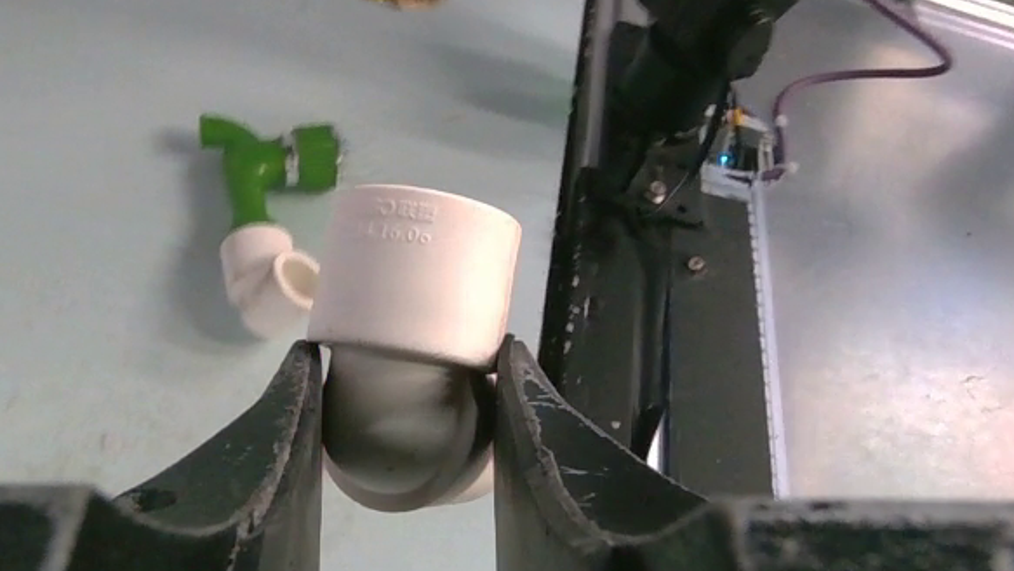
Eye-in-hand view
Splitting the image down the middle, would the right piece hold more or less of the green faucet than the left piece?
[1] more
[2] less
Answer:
[2]
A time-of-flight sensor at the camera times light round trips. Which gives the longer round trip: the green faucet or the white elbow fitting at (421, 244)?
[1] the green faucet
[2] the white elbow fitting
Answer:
[1]
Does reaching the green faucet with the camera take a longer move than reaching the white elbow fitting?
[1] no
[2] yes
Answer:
[2]
